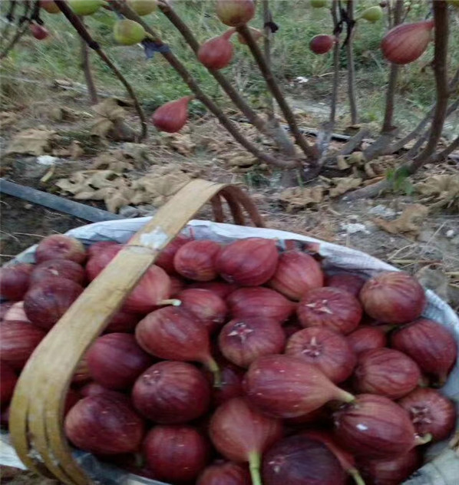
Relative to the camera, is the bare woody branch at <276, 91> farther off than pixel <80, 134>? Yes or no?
No

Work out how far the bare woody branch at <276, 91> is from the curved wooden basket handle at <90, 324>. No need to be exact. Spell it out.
Fifty-one centimetres

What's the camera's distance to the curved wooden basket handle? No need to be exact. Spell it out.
Seventy centimetres

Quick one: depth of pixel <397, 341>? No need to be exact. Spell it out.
Eighty-two centimetres

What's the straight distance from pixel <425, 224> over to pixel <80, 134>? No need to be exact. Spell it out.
Fifty-nine centimetres

